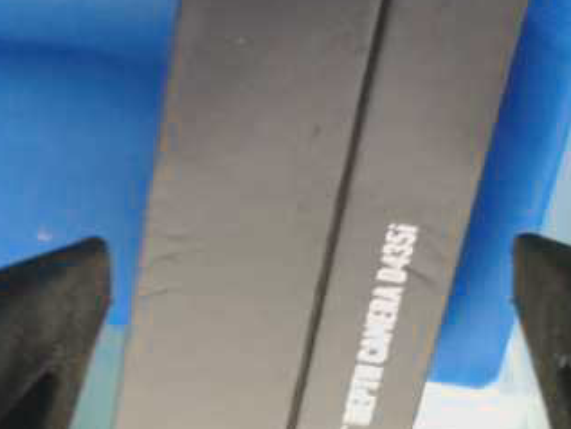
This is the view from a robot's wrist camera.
Input: is the long black rectangular cardboard box at (326,226) nearer to camera compared to the point at (130,244)
Return a boolean.
Output: true
Input: Need the closer of the point at (316,341) and the point at (458,328) to the camera.
Output: the point at (316,341)
Input: How far off is the long black rectangular cardboard box at (326,226) from the point at (316,341), in meters?
Output: 0.022 metres
Input: Identify the one closer to the camera: the point at (262,428) or the point at (480,327).
Output: the point at (262,428)
Input: please estimate depth for the point at (370,401)
[meters]
Output: 0.203 metres
Input: Estimate the camera's range to the point at (382,332). [meters]
Output: 0.198 metres
Input: What's the distance between the point at (382,332) and the point at (130,244), in meters?
Output: 0.109 metres
Input: How much distance lies between the point at (480,327) and the point at (370,401), point to point, in meters?
Output: 0.098 metres
